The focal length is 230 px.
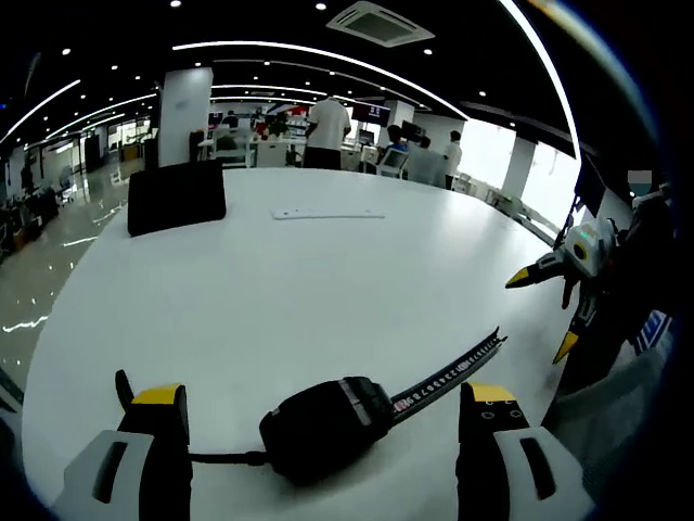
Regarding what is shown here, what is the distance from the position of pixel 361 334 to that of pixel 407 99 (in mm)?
7034

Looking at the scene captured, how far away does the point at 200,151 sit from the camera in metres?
3.465

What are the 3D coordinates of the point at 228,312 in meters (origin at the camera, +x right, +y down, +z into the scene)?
(-0.125, 0.045, 0.251)

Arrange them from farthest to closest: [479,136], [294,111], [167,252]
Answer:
[294,111] > [479,136] > [167,252]

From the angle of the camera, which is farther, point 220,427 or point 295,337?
point 295,337

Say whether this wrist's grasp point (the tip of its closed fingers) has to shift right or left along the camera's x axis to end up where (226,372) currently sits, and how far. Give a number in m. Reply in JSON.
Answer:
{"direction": "left", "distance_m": 0.107}

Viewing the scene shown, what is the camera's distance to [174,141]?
10.838ft

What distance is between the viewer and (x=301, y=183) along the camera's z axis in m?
0.738

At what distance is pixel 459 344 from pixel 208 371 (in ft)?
0.977

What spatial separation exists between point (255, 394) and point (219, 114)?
7084 mm

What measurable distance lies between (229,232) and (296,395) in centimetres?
36.4

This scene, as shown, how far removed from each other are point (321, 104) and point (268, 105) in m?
4.629

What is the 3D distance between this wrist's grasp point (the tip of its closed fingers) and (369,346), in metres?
0.138

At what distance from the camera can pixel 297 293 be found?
29.9 cm

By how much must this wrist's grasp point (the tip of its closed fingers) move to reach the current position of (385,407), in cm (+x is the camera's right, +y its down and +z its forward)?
(2.7, 2.1, 0.3)

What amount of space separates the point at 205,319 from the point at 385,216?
0.506 m

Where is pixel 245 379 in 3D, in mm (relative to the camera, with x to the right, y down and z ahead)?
(-83, 99, 189)

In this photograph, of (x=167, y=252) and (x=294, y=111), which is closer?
(x=167, y=252)

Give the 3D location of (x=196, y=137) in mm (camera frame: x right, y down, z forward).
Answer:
(-2786, -2766, 3464)

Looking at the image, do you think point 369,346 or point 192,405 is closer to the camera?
point 192,405

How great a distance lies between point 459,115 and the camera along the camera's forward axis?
448.6 centimetres

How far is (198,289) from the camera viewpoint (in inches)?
10.64

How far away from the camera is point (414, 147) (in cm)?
153.1

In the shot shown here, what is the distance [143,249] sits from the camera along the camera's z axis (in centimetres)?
31.3

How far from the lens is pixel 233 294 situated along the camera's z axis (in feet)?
0.905

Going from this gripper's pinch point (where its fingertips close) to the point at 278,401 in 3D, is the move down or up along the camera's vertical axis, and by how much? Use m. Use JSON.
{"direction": "down", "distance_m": 0.054}

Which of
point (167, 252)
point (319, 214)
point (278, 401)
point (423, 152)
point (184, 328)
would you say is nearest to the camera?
point (278, 401)
